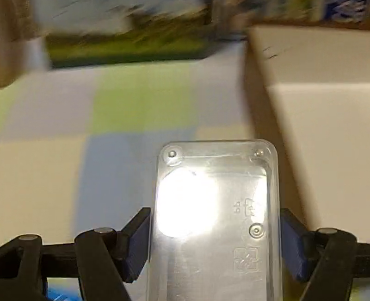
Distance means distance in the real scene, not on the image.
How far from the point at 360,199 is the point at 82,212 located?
330 mm

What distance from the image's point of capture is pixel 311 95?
1.680 feet

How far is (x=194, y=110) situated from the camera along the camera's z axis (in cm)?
49.5

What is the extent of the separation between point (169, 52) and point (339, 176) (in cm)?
33.3

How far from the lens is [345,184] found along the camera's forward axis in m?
0.40

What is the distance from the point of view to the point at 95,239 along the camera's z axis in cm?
9.8

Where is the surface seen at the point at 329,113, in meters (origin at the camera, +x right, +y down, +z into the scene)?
(0.216, -0.053, 0.484)

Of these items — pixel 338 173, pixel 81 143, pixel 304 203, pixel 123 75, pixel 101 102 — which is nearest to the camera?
pixel 304 203

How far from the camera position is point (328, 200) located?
380mm

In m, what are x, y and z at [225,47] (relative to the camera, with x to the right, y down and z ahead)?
(0.073, -0.187, 0.605)

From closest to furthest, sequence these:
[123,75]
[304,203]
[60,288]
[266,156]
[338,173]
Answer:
[266,156], [304,203], [60,288], [338,173], [123,75]

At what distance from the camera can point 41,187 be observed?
1.328 ft

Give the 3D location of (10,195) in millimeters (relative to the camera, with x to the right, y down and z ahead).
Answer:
(-221, 59, 394)

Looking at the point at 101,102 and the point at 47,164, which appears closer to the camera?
the point at 47,164

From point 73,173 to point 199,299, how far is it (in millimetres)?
330

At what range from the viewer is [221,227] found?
0.451 ft

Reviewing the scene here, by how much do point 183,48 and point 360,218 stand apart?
377mm

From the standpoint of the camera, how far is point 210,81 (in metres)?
0.54

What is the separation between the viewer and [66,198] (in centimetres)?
39.5

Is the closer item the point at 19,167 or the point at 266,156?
the point at 266,156

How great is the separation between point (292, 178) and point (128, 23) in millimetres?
370

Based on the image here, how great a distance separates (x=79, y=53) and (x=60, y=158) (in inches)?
7.98

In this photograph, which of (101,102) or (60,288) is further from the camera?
(101,102)
